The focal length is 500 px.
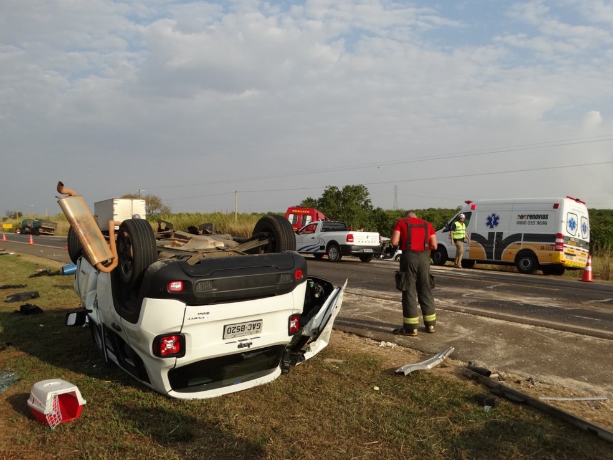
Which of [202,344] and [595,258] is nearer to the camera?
[202,344]

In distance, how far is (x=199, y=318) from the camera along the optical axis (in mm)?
3867

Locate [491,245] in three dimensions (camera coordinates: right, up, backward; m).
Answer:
(6.49, -0.56, -17.55)

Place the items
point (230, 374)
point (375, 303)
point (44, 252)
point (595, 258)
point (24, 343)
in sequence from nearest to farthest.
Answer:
point (230, 374) → point (24, 343) → point (375, 303) → point (595, 258) → point (44, 252)

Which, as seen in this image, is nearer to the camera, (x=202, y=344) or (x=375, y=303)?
(x=202, y=344)

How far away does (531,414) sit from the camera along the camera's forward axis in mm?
4012

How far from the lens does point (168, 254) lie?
460cm

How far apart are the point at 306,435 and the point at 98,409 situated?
71.2 inches

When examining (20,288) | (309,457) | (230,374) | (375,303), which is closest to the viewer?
(309,457)

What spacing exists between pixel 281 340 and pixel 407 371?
1.44m

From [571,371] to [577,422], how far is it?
170 cm

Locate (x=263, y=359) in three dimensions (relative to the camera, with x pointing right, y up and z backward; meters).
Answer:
(-0.38, -1.16, -4.47)

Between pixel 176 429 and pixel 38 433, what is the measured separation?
104cm

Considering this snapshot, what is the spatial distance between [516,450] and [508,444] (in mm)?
90

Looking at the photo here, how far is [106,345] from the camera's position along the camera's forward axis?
4.98 metres

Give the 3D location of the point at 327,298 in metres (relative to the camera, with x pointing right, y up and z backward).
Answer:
(0.23, -0.75, -5.51)

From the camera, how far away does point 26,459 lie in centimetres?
340

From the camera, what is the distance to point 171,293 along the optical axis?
12.3ft

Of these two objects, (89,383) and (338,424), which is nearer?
(338,424)

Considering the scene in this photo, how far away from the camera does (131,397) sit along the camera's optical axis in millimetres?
4410

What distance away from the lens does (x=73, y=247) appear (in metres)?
6.00

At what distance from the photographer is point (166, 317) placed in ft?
12.3

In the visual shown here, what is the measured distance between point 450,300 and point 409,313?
335 cm
